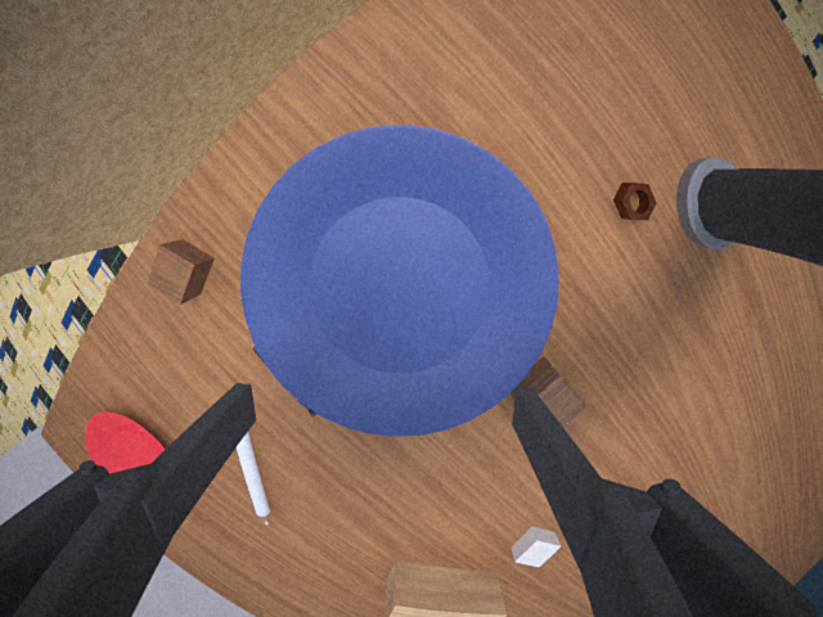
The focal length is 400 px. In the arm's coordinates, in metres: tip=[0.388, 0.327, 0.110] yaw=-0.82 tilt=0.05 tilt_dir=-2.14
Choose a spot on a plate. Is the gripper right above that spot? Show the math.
Plate: pixel (399, 280)
Where the gripper would land: (395, 286)
Gap right in the picture ≈ 0.003 m
Gap up in the picture ≈ 0.004 m
Picture right, in the arm's axes = (cos(yaw), sin(yaw)) = (cos(-0.82), sin(-0.82)) = (0.682, -0.731)
Picture up, in the arm's axes = (-sin(yaw), cos(yaw)) = (0.731, 0.682)
Move = gap right × picture right + gap up × picture up = 0.003 × (0.682, -0.731) + 0.004 × (0.731, 0.682) = (0.005, 0.001) m
New position = tip + move = (0.388, 0.327) + (0.005, 0.001) = (0.393, 0.328) m
Length of the move = √(0.005² + 0.001²) = 0.005 m
Lined up (within 0.02 m)? 0.005 < 0.02, so yes
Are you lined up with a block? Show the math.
Block: pixel (553, 391)
Where the gripper would land: (395, 286)
Gap right in the picture ≈ 0.129 m
Gap up in the picture ≈ -0.077 m
Picture right, in the arm's axes = (cos(yaw), sin(yaw)) = (cos(-0.82), sin(-0.82)) = (0.682, -0.731)
Picture up, in the arm's axes = (-sin(yaw), cos(yaw)) = (0.731, 0.682)
Move = gap right × picture right + gap up × picture up = 0.129 × (0.682, -0.731) + (-0.077) × (0.731, 0.682) = (0.032, -0.147) m
New position = tip + move = (0.388, 0.327) + (0.032, -0.147) = (0.420, 0.180) m
Length of the move = √(0.032² + (-0.147)²) = 0.150 m
Lined up (within 0.02 m)? 0.150 ≥ 0.02, so no
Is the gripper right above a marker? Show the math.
Marker: pixel (253, 477)
Where the gripper would land: (395, 286)
Gap right in the picture ≈ -0.147 m
Gap up in the picture ≈ -0.197 m
Picture right, in the arm's axes = (cos(yaw), sin(yaw)) = (cos(-0.82), sin(-0.82)) = (0.682, -0.731)
Picture up, in the arm's axes = (-sin(yaw), cos(yaw)) = (0.731, 0.682)
Move = gap right × picture right + gap up × picture up = -0.147 × (0.682, -0.731) + (-0.197) × (0.731, 0.682) = (-0.244, -0.027) m
New position = tip + move = (0.388, 0.327) + (-0.244, -0.027) = (0.144, 0.300) m
Length of the move = √((-0.244)² + (-0.027)²) = 0.245 m
Lined up (within 0.02 m)? 0.245 ≥ 0.02, so no
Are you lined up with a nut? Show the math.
Nut: pixel (643, 201)
Where the gripper would land: (395, 286)
Gap right in the picture ≈ 0.216 m
Gap up in the picture ≈ 0.082 m
Picture right, in the arm's axes = (cos(yaw), sin(yaw)) = (cos(-0.82), sin(-0.82)) = (0.682, -0.731)
Picture up, in the arm's axes = (-sin(yaw), cos(yaw)) = (0.731, 0.682)
Move = gap right × picture right + gap up × picture up = 0.216 × (0.682, -0.731) + 0.082 × (0.731, 0.682) = (0.207, -0.102) m
New position = tip + move = (0.388, 0.327) + (0.207, -0.102) = (0.595, 0.225) m
Length of the move = √(0.207² + (-0.102)²) = 0.231 m
Lined up (within 0.02 m)? 0.231 ≥ 0.02, so no
